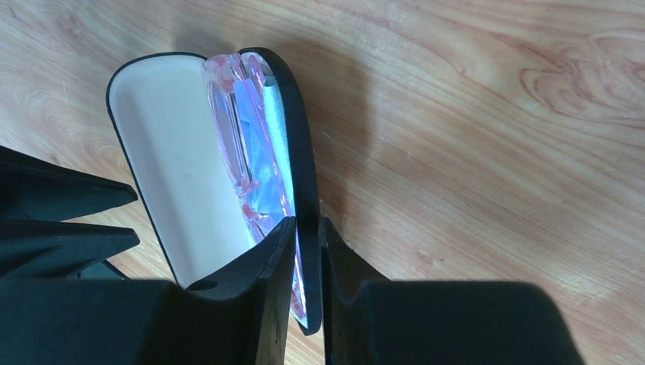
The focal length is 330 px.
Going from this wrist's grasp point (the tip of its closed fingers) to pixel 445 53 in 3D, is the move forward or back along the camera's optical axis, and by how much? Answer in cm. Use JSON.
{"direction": "back", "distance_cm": 2.4}

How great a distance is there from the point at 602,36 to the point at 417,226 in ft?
0.333

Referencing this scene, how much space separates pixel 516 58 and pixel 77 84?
29.8 centimetres

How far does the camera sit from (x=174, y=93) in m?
0.171

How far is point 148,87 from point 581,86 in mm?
186

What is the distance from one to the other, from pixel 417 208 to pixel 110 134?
24.7 cm

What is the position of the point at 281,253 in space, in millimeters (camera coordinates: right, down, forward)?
(-11, 22, 99)

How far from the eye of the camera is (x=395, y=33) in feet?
0.428

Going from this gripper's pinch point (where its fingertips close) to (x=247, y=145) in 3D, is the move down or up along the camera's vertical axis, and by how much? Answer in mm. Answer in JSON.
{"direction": "up", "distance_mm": 35}

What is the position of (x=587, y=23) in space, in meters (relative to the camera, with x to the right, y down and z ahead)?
(0.085, -0.050, 0.103)

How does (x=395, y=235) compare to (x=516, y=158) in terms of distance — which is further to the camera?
(x=395, y=235)

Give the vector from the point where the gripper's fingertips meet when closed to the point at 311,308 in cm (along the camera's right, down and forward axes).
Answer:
(0.2, 4.7, 2.0)

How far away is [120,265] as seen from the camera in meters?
0.379

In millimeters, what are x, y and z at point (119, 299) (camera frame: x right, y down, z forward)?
(-20, 12, 32)

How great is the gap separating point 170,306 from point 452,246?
0.151 meters

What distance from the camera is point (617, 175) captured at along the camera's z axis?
0.116m

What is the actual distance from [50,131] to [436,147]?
1.171 feet

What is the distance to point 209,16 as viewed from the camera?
0.554 feet

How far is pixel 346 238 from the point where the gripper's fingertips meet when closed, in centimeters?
5.0

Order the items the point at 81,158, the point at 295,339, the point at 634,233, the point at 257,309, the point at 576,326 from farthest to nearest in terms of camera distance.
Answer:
the point at 81,158, the point at 295,339, the point at 576,326, the point at 634,233, the point at 257,309

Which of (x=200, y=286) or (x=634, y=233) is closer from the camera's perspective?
(x=200, y=286)

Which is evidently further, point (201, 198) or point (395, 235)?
point (201, 198)

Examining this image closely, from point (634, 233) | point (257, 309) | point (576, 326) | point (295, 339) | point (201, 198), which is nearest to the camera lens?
point (257, 309)

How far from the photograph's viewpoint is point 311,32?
147 millimetres

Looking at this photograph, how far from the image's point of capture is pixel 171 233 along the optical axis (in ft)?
0.656

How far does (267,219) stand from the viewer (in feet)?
0.536

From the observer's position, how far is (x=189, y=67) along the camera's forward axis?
16.7 centimetres
